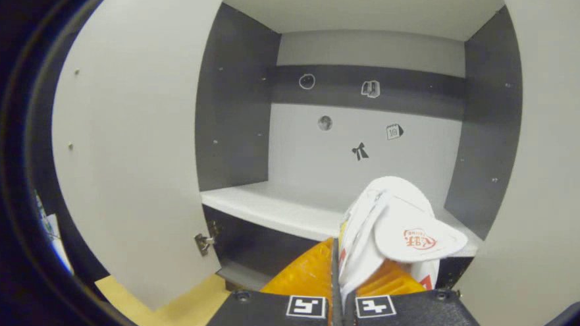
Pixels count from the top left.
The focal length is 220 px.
**Question:** Give me the range from the camera to the cabinet at pixel x=371, y=0. A rough figure will do. If something is missing from the image, reply "none".
**Answer:** about 10 in

**Question:** In terms of distance from the camera, by what margin does the point at x=373, y=10 exceed the point at x=480, y=182? A rough figure will do.
**Answer:** about 2 in

